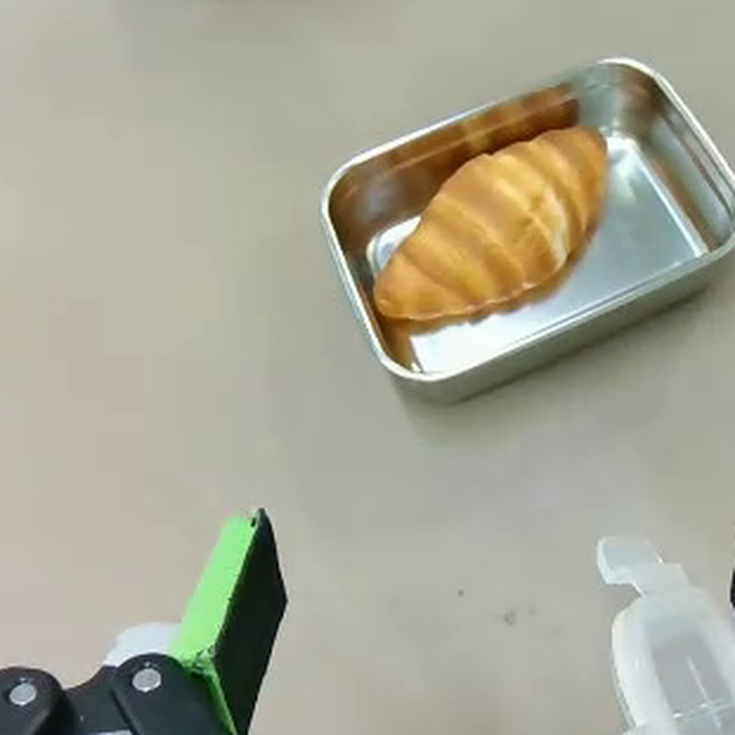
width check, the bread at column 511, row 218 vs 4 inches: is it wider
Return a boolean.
False
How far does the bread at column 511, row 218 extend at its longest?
About 4.7 inches
